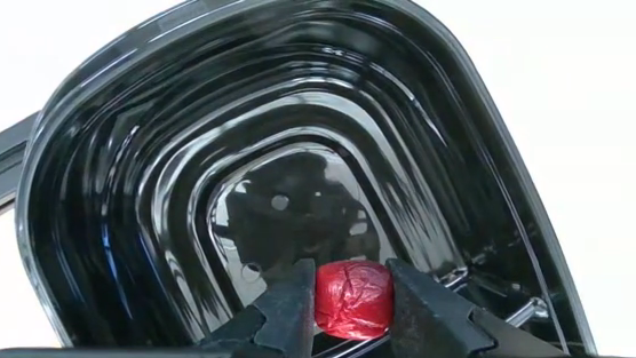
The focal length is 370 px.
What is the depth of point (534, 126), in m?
0.170
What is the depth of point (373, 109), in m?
0.152
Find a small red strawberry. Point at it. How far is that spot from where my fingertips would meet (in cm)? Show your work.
Where the fingertips would meet: pixel (347, 274), depth ≈ 11.0 cm
Small red strawberry: pixel (352, 299), depth ≈ 9.1 cm
Forward = object depth - fingertip depth = 9.1 - 11.0 = -1.9 cm
Right of the fingertips ≈ 0.0 cm
Down from the fingertips ≈ 0.3 cm
Straight-line distance = sqrt(forward^2 + right^2 + down^2) = sqrt((-1.9)^2 + 0.0^2 + 0.3^2) = 1.9 cm
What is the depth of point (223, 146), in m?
0.148
